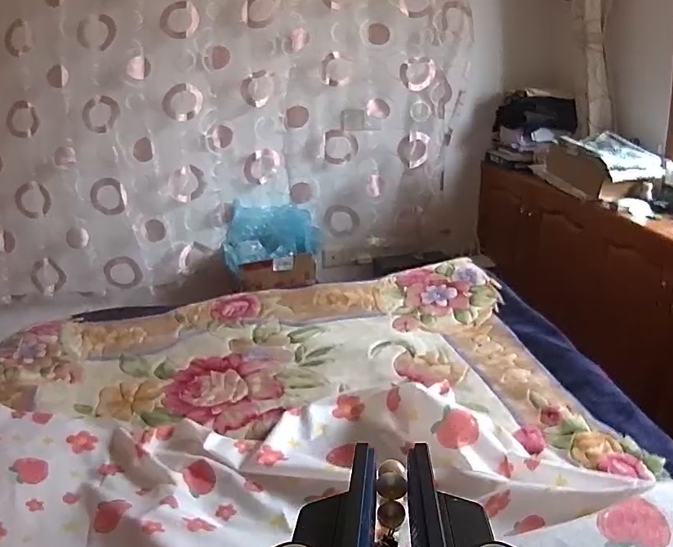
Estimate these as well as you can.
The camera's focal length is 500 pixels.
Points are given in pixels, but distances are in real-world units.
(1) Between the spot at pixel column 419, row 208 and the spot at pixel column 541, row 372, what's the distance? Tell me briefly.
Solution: About 123.1cm.
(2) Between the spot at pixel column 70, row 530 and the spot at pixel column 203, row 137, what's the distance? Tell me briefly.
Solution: About 153.8cm.
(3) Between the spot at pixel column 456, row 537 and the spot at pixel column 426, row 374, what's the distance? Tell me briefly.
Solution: About 103.6cm.
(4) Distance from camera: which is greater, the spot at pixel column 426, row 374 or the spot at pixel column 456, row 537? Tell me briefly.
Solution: The spot at pixel column 426, row 374, I'd say.
